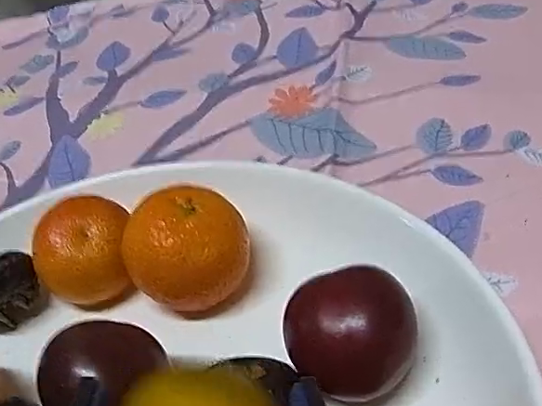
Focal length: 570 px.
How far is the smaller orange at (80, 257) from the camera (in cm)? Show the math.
Actual span ≈ 4.3 cm
Edges: (78, 196), (82, 306)
Span in pixels = sqrt((82 - 78)^2 + (306 - 196)^2) = 110 px
Distance = focal length * actual span / span in pixels = 570 * 4.3 / 110 = 22.3 cm
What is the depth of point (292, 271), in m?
0.201
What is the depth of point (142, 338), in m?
0.165
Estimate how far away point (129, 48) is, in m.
0.404
